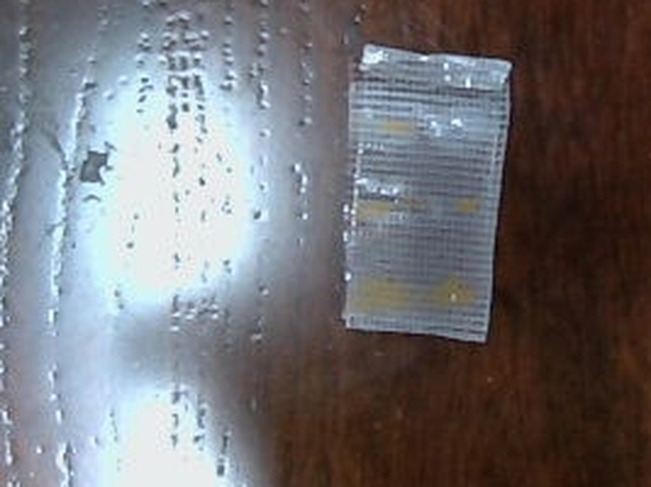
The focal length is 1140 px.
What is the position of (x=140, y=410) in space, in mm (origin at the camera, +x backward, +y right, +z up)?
(-256, -39, -36)

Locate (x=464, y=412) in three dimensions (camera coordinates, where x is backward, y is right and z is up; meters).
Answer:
(-0.243, 0.030, -0.036)

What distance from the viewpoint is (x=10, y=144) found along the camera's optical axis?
247 millimetres

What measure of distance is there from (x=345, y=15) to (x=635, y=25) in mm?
58

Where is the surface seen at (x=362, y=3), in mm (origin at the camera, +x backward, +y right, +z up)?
(-229, 7, 48)

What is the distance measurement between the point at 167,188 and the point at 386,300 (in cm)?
5.1

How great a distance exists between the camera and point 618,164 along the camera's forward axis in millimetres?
226

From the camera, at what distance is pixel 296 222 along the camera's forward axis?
241mm

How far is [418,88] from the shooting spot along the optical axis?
230mm

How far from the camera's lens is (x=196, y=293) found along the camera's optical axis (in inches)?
9.76

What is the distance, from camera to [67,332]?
25.5 cm

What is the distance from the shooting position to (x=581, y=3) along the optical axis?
0.221 meters

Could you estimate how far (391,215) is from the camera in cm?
23.7

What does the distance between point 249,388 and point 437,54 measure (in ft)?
0.268

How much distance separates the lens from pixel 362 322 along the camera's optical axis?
24.3 centimetres

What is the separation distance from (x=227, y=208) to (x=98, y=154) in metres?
0.029

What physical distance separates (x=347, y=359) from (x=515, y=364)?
36 millimetres
